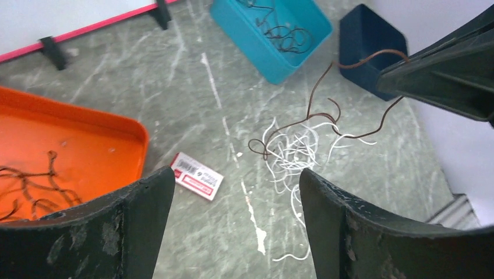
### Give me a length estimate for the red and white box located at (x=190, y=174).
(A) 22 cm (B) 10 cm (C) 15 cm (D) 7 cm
D

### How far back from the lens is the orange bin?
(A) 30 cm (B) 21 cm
A

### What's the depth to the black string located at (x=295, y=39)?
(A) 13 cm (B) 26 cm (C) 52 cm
C

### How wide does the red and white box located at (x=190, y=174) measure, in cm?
4 cm.

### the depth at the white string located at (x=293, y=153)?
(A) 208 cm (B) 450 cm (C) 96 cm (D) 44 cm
D

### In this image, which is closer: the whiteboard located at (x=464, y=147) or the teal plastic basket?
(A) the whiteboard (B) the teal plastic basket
B

